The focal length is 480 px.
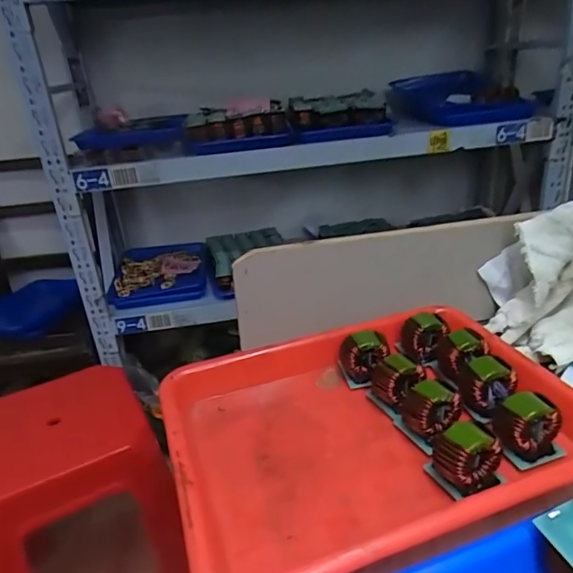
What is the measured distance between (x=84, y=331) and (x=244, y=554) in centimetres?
106.0

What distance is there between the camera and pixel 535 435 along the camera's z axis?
0.39 metres

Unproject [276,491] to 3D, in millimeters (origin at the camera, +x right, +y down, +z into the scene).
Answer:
(-8, 163, 385)

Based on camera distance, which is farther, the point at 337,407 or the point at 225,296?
the point at 225,296

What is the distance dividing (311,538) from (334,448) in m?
0.08

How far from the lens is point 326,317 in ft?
1.81

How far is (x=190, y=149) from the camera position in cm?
109.3

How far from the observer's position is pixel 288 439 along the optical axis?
431 millimetres

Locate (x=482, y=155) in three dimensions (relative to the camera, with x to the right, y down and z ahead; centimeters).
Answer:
(58.8, -39.2, 145.0)

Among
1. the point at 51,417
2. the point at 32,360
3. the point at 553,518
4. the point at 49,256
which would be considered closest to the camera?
the point at 553,518

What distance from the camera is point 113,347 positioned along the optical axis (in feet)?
4.12

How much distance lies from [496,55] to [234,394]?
141.5 cm

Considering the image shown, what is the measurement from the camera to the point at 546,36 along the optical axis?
137.0 cm

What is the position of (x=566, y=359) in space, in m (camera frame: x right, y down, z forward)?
(0.276, 0.072, 0.477)

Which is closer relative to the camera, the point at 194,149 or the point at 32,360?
the point at 194,149

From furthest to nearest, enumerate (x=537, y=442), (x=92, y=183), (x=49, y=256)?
(x=49, y=256), (x=92, y=183), (x=537, y=442)

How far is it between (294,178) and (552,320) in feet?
2.60

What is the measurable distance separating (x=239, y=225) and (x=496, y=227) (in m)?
0.98

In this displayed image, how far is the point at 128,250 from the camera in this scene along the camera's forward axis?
5.119 feet

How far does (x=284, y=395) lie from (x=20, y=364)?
1015 millimetres

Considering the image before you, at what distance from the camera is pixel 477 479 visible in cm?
36.7

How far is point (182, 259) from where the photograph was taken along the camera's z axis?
1457mm
